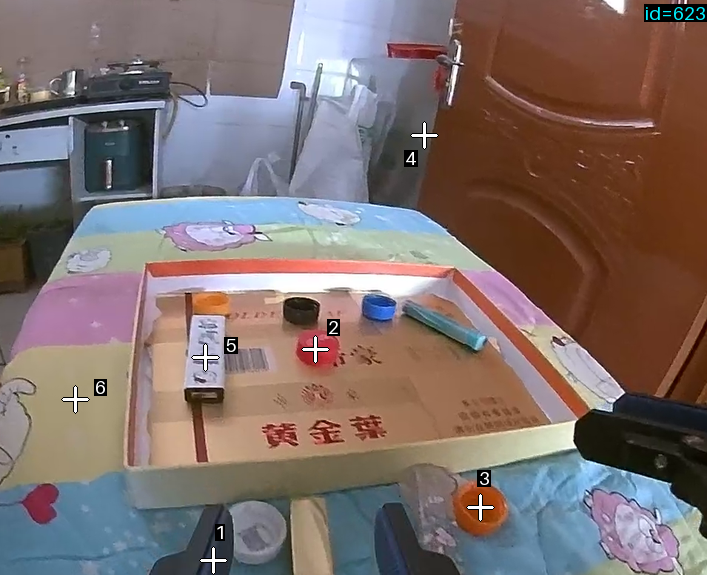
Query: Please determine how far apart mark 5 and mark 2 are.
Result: 3.0 inches
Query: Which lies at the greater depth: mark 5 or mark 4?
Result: mark 4
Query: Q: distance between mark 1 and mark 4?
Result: 68.4 inches
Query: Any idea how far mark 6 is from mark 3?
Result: 9.9 inches
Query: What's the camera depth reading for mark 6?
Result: 9.4 inches
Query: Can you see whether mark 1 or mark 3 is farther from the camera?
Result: mark 3
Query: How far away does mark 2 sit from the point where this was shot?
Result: 12.2 inches
